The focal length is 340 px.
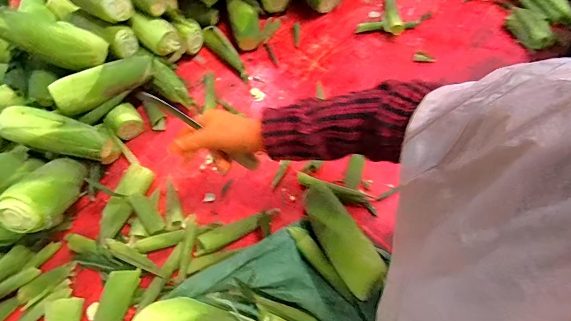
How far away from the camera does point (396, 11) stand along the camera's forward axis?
82.1cm

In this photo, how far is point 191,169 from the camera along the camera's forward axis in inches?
26.96

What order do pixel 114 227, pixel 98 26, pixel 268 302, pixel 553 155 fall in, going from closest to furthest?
pixel 553 155 < pixel 268 302 < pixel 114 227 < pixel 98 26

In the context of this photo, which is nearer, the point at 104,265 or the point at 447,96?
the point at 447,96

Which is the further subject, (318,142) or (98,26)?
(98,26)

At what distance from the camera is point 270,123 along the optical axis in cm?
46.3

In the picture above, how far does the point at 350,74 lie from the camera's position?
77.0 cm

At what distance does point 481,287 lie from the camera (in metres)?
0.23

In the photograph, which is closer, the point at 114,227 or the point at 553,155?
the point at 553,155

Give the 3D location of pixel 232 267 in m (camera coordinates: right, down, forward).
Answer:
(-0.090, 0.182, 0.571)

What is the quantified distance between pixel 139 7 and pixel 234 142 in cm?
44.1

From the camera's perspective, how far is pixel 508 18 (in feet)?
2.51

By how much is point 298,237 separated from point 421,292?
0.29 meters

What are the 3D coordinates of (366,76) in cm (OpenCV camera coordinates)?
(18.4, -19.0, 76.5)

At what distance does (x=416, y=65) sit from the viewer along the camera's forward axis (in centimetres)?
76.0

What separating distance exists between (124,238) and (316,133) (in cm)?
42.2

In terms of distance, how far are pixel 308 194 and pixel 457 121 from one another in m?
0.34

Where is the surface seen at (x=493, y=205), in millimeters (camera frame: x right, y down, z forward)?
(143, 31, 232)

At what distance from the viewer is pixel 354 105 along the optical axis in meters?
0.43

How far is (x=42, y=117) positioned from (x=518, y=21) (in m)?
1.00

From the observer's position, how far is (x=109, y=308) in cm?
54.3

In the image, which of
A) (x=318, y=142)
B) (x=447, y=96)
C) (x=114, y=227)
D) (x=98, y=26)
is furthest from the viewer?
(x=98, y=26)

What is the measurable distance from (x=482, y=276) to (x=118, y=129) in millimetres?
677
